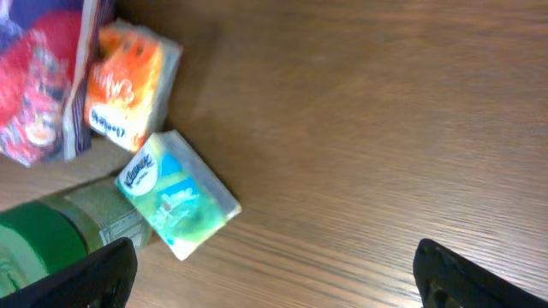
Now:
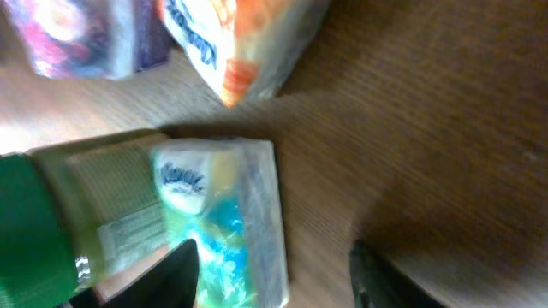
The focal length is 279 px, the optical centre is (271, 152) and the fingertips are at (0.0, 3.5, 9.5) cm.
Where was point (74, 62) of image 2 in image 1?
[46, 155]
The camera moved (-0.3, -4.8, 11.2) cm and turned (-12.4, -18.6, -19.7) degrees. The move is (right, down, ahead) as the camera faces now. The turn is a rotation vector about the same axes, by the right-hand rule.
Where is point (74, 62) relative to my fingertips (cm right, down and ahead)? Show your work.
Match in image 1: (46, 155)
Lens distortion: small
Corrected for the turn = (46, 155) rotated by (12.4, 18.6, 19.7) degrees = (180, 46)
Disparity in x = 180 - 74 = 106 px
Pixels from centre = 180 - 271 = -91 px
Depth = (focal length * move right - pixels from centre * move ahead) / disparity = (279 * (-0.3) - (-91) * 11.2) / 106 = (-83.7 - (-1019.2)) / 106 = 935.5 / 106 = 8.8 cm
Right of the camera = (x - centre x) * depth / focal length = (74 - 271) * 8.8 / 279 = -6.2 cm
Down from the camera = (y - centre y) * depth / focal length = (62 - 152) * 8.8 / 279 = -2.8 cm
From the fingertips = (right, down, depth) - fingertips = (-6.2, -2.8, 8.8) - (0.0, 3.5, 9.5) = (-6.2, -6.3, -0.7) cm
Between the fingers? no
